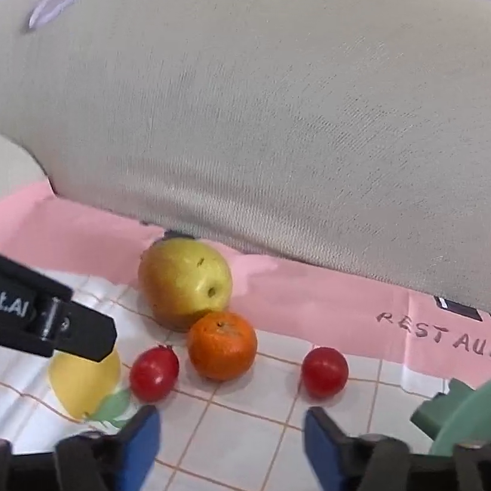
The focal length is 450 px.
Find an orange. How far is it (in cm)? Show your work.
Location: (223, 344)
Endpoints: (220, 311), (224, 382)
Apparent size = √((224 − 220)² + (382 − 311)²) = 71 px
Real size ≈ 4.4 cm
Depth = focal length × real size / apparent size = 450 × 4.4 / 71 = 27.9 cm
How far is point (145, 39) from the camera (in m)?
0.395
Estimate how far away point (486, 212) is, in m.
0.342
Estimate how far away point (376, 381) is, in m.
0.285
